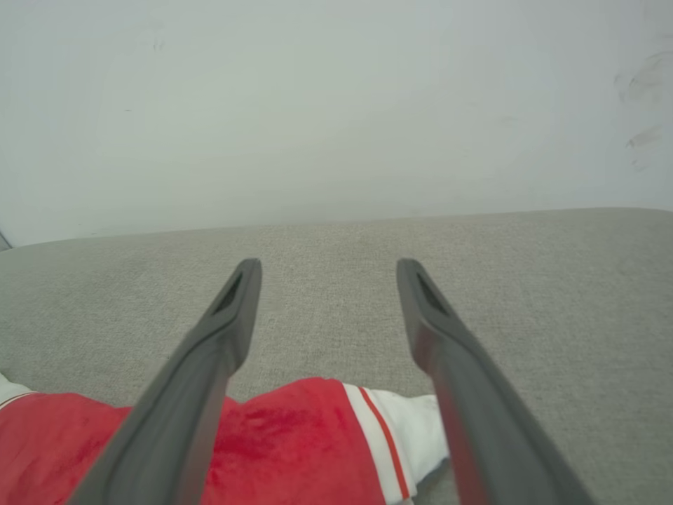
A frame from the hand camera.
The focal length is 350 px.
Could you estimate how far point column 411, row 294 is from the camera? That's 9.2 cm.
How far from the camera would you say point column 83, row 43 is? 55.0 cm, roughly.
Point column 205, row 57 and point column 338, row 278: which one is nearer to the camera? That's point column 338, row 278.
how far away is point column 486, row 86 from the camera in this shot The depth is 51.4 cm.
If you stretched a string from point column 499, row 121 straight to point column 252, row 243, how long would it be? Roughly 42.6 cm.
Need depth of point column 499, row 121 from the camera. 53.9 cm from the camera.
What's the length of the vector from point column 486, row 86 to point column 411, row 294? It comes to 53.7 cm.
